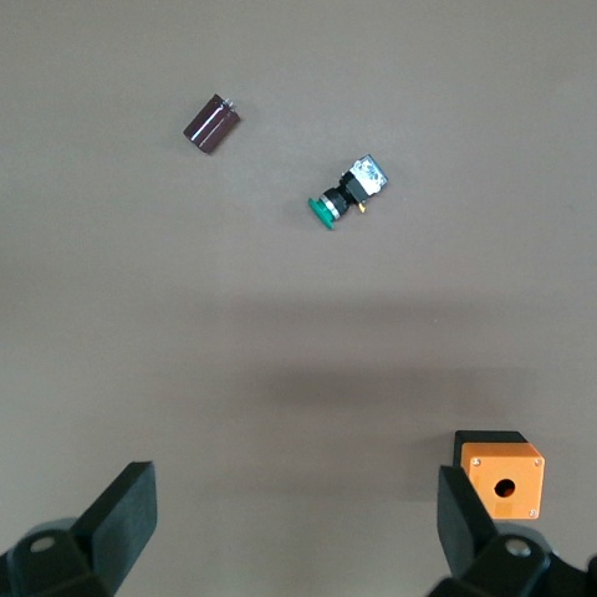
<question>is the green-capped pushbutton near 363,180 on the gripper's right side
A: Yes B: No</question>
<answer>A</answer>
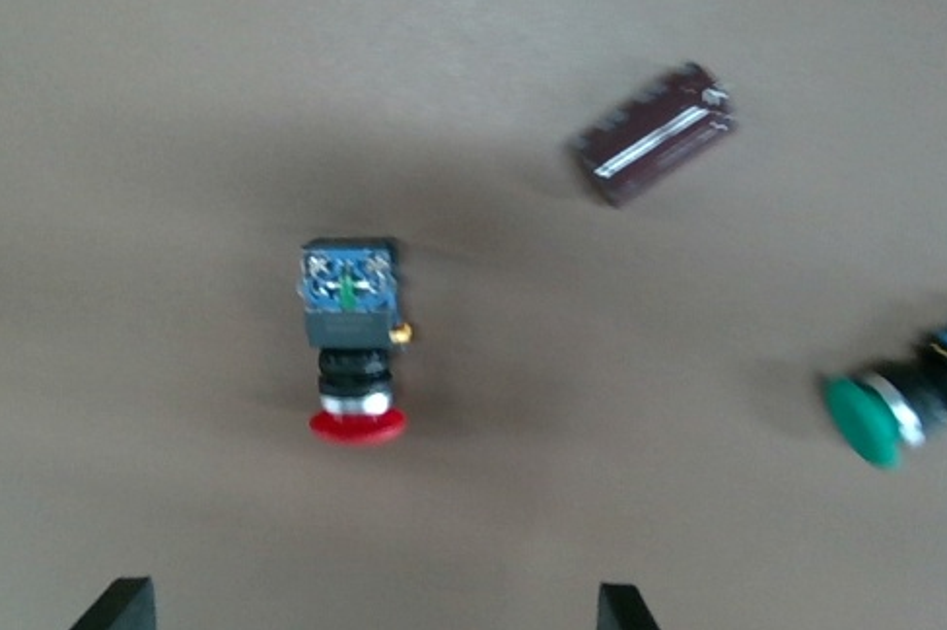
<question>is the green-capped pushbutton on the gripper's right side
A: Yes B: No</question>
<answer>A</answer>
